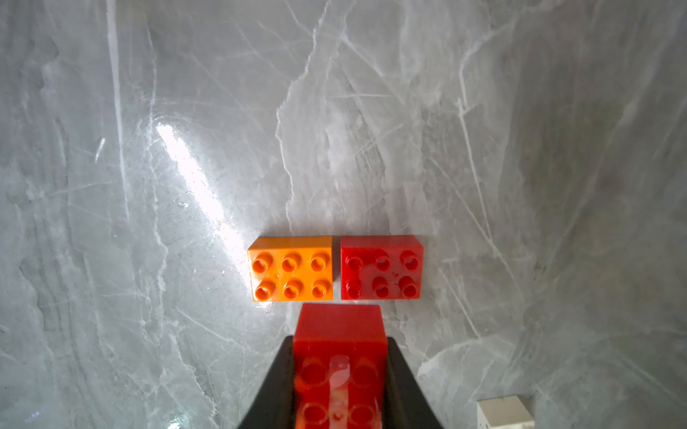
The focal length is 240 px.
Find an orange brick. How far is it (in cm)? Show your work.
Location: (290, 261)
Edges: (250, 269), (331, 268)
Size in pixels = √((331 - 250)² + (269 - 268)²) = 81 px
Real size ≈ 4.6 cm
Depth = focal length × real size / size in pixels = 240 × 4.6 / 81 = 13.6 cm
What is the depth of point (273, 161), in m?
0.144
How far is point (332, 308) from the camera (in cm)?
9.5
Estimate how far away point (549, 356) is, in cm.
18.3
